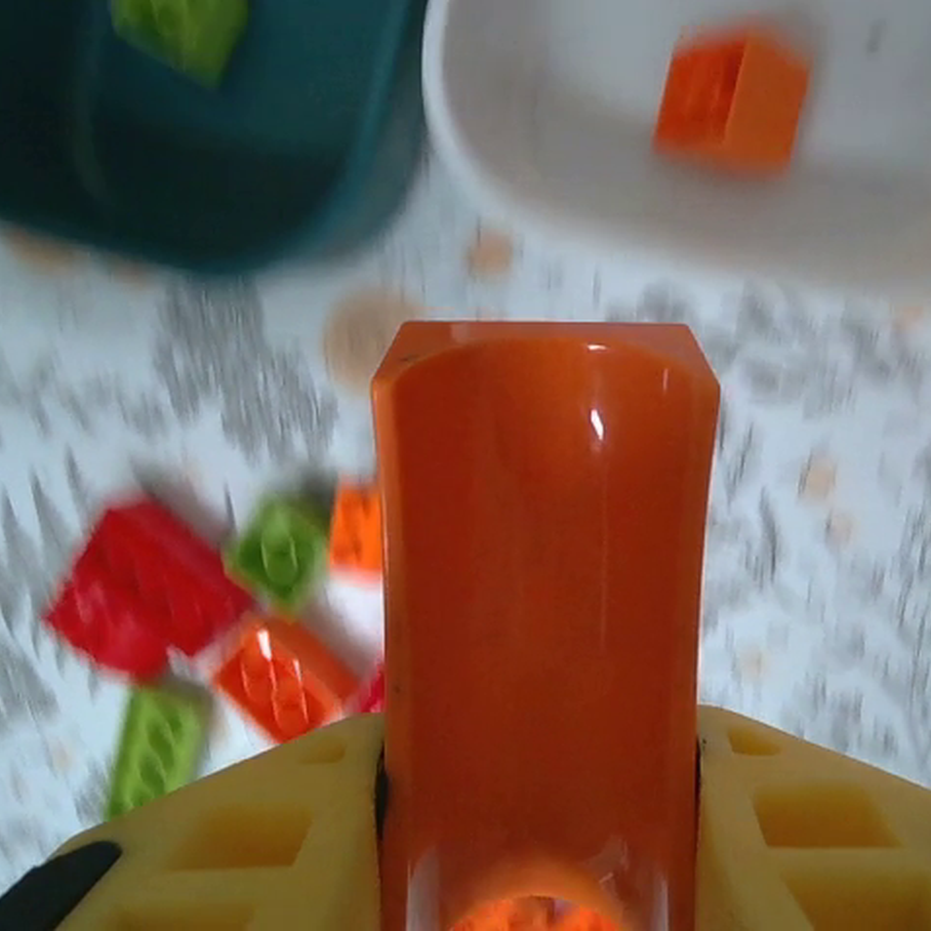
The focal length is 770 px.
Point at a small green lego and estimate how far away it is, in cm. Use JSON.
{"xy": [276, 559], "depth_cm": 27.2}
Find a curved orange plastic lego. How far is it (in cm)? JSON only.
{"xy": [545, 451], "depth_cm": 7.2}
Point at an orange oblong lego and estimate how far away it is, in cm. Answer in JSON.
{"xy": [736, 86], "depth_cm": 21.9}
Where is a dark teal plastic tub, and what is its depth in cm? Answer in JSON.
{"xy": [30, 112], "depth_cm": 26.5}
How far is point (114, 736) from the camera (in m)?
0.318
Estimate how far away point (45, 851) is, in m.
0.333
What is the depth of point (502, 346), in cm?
7.3
